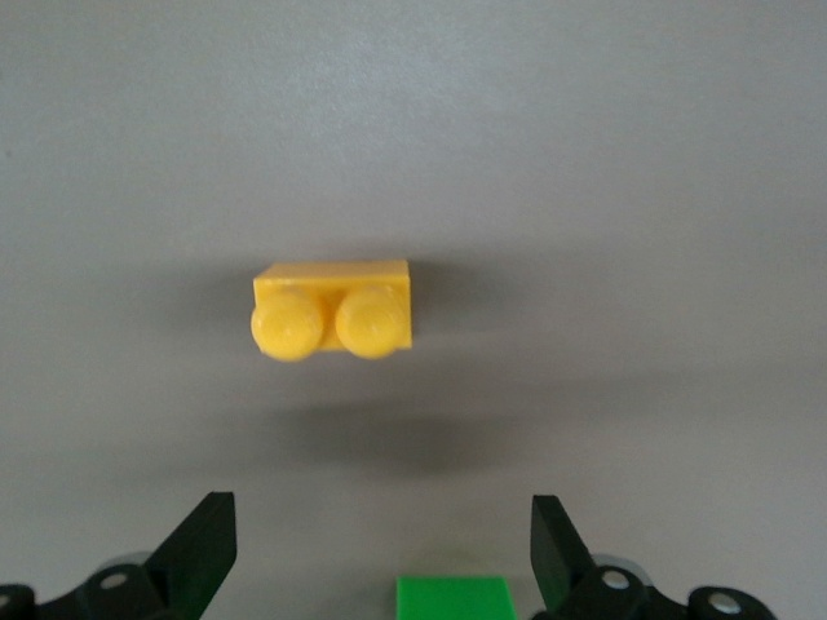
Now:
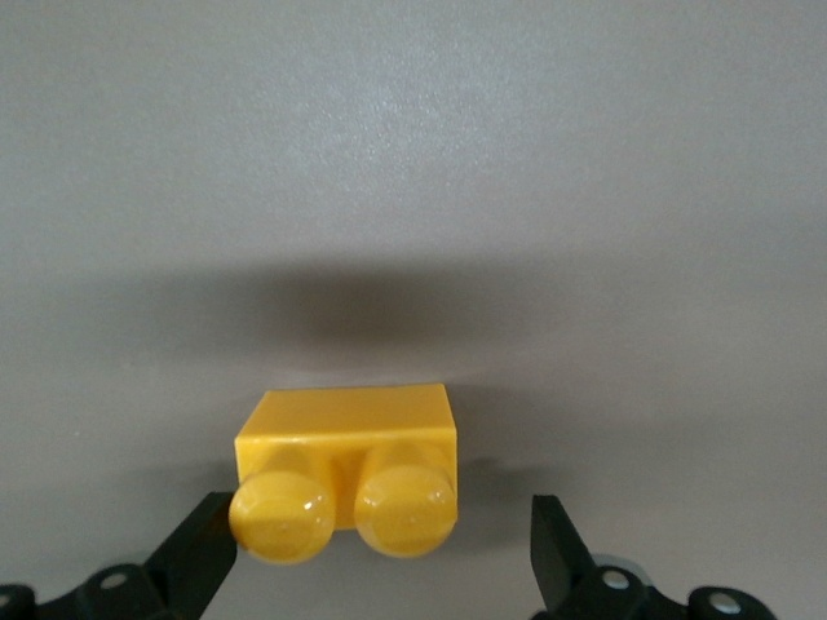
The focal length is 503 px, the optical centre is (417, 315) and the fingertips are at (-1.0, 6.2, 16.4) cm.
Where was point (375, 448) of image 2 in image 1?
[351, 288]
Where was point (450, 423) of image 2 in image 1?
[405, 273]
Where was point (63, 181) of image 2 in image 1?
[124, 99]
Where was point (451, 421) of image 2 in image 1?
[407, 274]
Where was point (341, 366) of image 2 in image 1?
[331, 244]
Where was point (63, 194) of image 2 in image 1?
[124, 108]
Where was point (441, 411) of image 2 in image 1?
[400, 268]
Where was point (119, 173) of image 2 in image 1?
[165, 94]
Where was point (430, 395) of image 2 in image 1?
[395, 263]
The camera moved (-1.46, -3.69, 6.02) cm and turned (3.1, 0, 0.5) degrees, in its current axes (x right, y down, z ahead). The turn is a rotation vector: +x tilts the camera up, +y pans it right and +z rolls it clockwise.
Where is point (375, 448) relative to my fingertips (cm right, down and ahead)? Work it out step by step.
Same point in image 1: (351, 288)
Lens distortion: small
With the camera's turn undone = (351, 288) rotated by (-3.1, 0, -0.5) degrees = (351, 316)
Parallax in y = 316 - 448 = -132 px
Pixels from centre = 316 - 315 = 1 px
Depth = (focal length · move down - pixels from centre · move ahead) / parallax = (503 · (-3.69) - 1 · 6.02) / (-132) = (-1856.07 - 6.02) / (-132) = -1862.09 / (-132) = 14.1 cm
Right of the camera = (x - centre x) · depth / focal length = (375 - 417) · 14.1 / 503 = -1.2 cm
Down from the camera = (y - centre y) · depth / focal length = (448 - 315) · 14.1 / 503 = 3.7 cm
Offset = (right, down, depth) - fingertips = (-1.2, 3.7, 14.1) - (-1.0, 6.2, 16.4) = (-0.2, -2.5, -2.3) cm
Is that point where the fingertips would close? no
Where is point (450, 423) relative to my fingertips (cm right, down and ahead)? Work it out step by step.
Same point in image 1: (405, 273)
Lens distortion: small
With the camera's turn undone = (405, 273) rotated by (-3.1, 0, -0.5) degrees = (405, 300)
Parallax in y = 300 - 423 = -123 px
Pixels from centre = 300 - 315 = -15 px
Depth = (focal length · move down - pixels from centre · move ahead) / parallax = (503 · (-3.69) - (-15) · 6.02) / (-123) = (-1856.07 - (-90.3)) / (-123) = -1765.77 / (-123) = 14.4 cm
Right of the camera = (x - centre x) · depth / focal length = (450 - 417) · 14.4 / 503 = 0.9 cm
Down from the camera = (y - centre y) · depth / focal length = (423 - 315) · 14.4 / 503 = 3.1 cm
Offset = (right, down, depth) - fingertips = (0.9, 3.1, 14.4) - (-1.0, 6.2, 16.4) = (1.9, -3.1, -2.0) cm
Is that point where the fingertips would close? no
